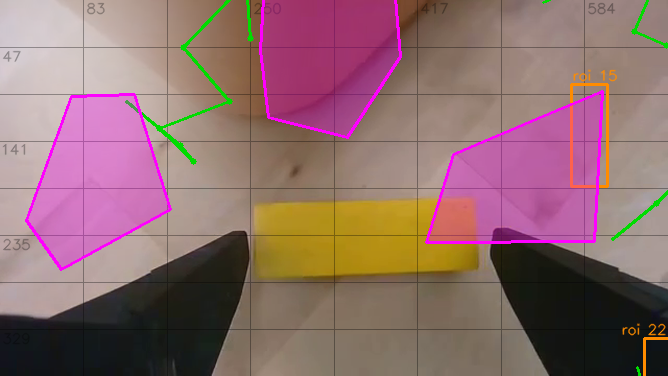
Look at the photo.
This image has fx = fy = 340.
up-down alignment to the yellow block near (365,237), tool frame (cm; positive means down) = -0.3
